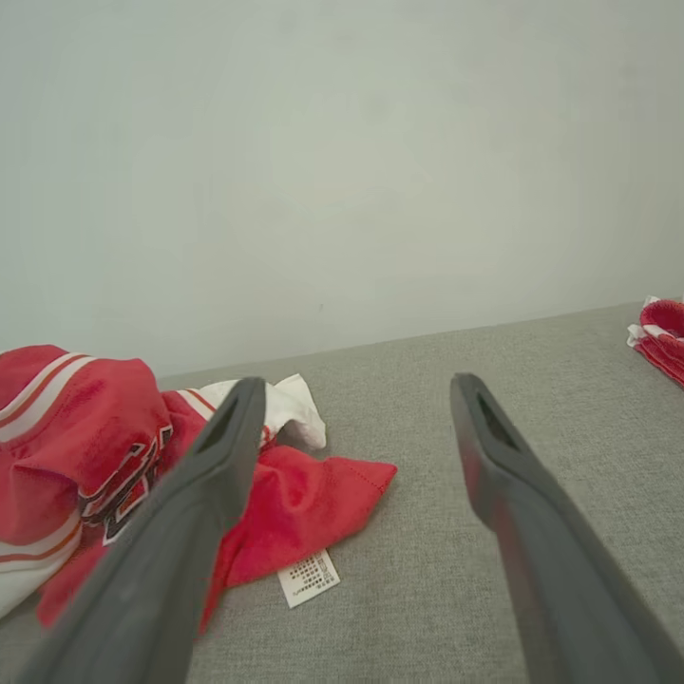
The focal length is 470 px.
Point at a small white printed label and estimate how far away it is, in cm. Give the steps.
Pixel: (310, 576)
Edges: (283, 590), (332, 566)
Size in pixels = √((332 − 283)² + (590 − 566)²) = 55 px
Real size ≈ 2.6 cm
Depth = focal length × real size ÷ size in pixels = 470 × 2.6 ÷ 55 = 22.2 cm
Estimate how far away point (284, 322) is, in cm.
63.4
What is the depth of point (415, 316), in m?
0.62
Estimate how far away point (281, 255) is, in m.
0.59
